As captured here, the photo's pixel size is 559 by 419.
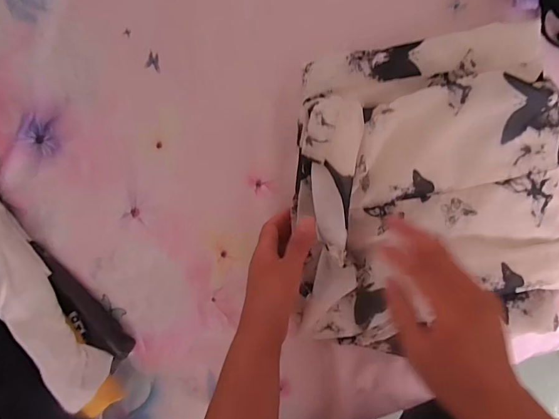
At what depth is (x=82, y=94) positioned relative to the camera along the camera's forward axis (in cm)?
48.7

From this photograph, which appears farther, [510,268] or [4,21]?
[4,21]

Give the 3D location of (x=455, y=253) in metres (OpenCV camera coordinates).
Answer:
(0.176, 0.044, 0.360)

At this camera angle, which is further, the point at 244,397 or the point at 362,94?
the point at 362,94

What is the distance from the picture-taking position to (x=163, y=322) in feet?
1.597

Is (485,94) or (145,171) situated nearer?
(485,94)

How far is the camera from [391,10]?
42.0 cm

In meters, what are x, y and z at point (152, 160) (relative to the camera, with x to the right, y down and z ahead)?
(-0.159, -0.062, 0.479)

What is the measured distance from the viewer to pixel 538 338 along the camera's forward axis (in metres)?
0.417

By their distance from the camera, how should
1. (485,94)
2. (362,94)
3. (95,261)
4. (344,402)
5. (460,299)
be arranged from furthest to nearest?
(95,261)
(344,402)
(362,94)
(485,94)
(460,299)

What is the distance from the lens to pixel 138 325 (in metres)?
0.496

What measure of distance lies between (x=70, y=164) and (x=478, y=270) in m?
0.496

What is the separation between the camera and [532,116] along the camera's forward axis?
0.329 m

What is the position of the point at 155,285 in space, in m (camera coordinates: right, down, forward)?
(-0.159, 0.099, 0.490)

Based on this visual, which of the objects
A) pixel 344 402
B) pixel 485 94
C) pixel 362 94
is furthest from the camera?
pixel 344 402

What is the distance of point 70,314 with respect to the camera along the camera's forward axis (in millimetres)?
492

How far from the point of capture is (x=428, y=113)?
1.145 ft

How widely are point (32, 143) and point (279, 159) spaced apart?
325 millimetres

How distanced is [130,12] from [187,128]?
0.158 meters

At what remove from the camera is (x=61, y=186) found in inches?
19.36

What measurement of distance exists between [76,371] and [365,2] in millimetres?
547

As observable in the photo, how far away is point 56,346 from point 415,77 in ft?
1.666

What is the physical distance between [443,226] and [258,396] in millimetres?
230
